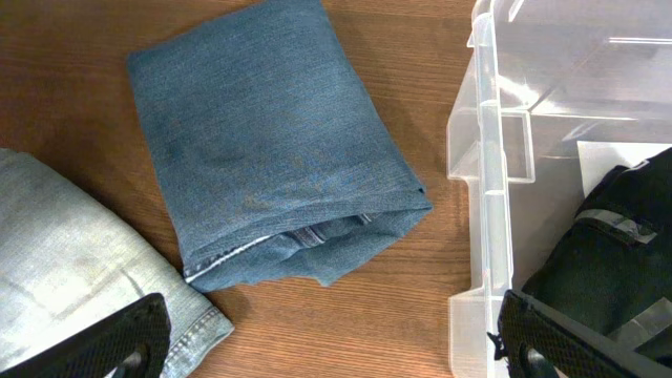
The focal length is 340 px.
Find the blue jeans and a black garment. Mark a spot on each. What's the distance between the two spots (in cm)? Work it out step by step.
Blue jeans: at (292, 189), depth: about 25.2 cm
Black garment: at (603, 278), depth: about 23.2 cm
Offset across the image: about 22.5 cm
Depth offset = 25.2 - 23.2 = 2.0 cm
Total distance = sqrt(offset across the image^2 + depth offset^2) = sqrt(22.5^2 + 2.0^2) = 22.6 cm
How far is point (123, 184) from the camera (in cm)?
32.7
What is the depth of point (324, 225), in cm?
27.0
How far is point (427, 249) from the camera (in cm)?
29.6
